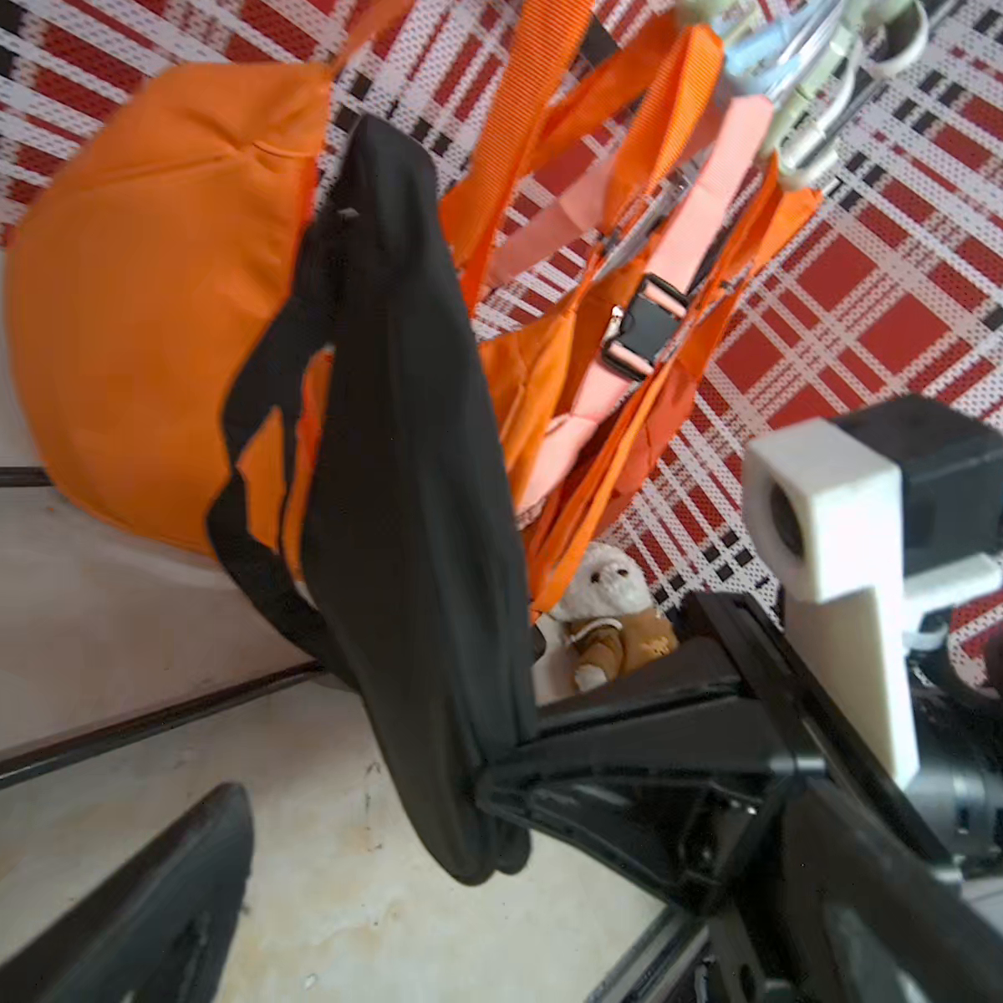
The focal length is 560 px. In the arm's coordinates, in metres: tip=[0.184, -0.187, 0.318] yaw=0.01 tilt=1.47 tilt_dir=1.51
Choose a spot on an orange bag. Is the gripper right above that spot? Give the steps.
Orange bag: pixel (158, 331)
Where the gripper would land: below the image
Gap right in the image ≈ -0.125 m
Gap up in the image ≈ 0.167 m
Image right, in the arm's axes = (cos(yaw), sin(yaw)) = (cos(0.01), sin(0.01)) = (1.000, 0.010)
Image up, in the arm's axes = (-sin(yaw), cos(yaw)) = (-0.010, 1.000)
Move = gap right × image right + gap up × image up = -0.125 × (1.000, 0.010) + 0.167 × (-0.010, 1.000) = (-0.127, 0.166) m
Target = tip + move = (0.184, -0.187) + (-0.127, 0.166) = (0.057, -0.021) m
Distance to move = √((-0.127)² + 0.166²) = 0.209 m
Lined up (within 0.02 m)? 0.209 ≥ 0.02, so no
